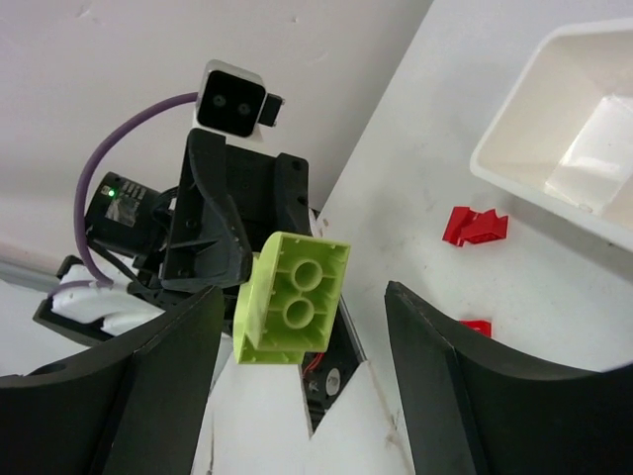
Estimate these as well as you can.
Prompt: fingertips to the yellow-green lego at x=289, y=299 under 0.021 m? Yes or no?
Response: yes

